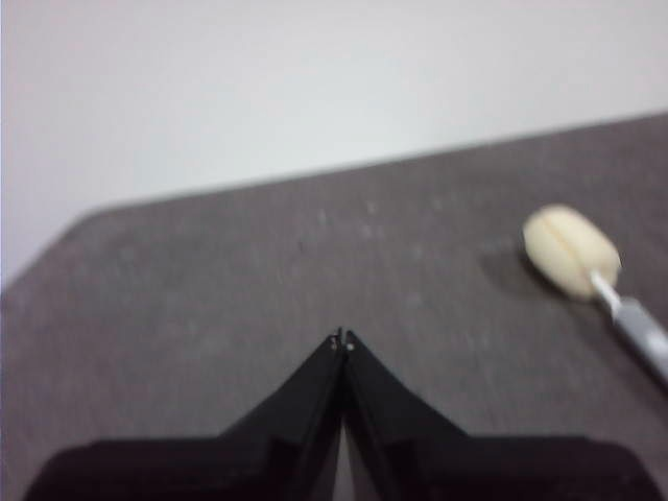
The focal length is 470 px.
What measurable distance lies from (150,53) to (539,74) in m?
0.564

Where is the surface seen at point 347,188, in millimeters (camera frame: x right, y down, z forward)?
(8, -90, 675)

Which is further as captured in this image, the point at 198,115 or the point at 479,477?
the point at 198,115

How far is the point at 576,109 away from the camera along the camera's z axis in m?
0.748

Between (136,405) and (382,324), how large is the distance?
0.189 metres

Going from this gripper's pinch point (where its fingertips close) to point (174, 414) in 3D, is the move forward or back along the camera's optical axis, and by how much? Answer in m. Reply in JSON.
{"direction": "forward", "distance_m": 0.188}

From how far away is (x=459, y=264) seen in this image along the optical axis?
44.1 cm

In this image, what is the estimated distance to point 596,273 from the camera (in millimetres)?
353

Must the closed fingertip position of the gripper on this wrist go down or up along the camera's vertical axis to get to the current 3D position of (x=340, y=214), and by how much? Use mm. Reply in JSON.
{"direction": "up", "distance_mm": 73}

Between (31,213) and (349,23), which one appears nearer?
(349,23)

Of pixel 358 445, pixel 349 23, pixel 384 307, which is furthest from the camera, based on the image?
pixel 349 23

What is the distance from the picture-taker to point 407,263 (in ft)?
1.500

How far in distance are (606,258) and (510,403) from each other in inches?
5.71

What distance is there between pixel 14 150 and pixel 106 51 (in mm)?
206

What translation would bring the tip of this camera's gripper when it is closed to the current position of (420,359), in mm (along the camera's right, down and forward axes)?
(55, 50, 201)

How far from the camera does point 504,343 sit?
33.5cm

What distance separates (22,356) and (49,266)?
204mm

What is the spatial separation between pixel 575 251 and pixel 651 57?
55.1 cm

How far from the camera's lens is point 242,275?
48.6 centimetres

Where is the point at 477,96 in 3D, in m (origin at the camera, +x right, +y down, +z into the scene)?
(0.207, -0.235, 0.723)

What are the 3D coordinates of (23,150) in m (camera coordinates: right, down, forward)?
(-0.466, -0.147, 0.697)

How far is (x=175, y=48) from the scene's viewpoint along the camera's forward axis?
66.1 cm

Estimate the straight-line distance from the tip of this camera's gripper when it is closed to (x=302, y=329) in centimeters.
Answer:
25.9

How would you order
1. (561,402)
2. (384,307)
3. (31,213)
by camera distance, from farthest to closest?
(31,213) > (384,307) > (561,402)

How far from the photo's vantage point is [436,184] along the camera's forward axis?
633 mm

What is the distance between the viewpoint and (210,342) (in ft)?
1.276

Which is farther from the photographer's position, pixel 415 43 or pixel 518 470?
pixel 415 43
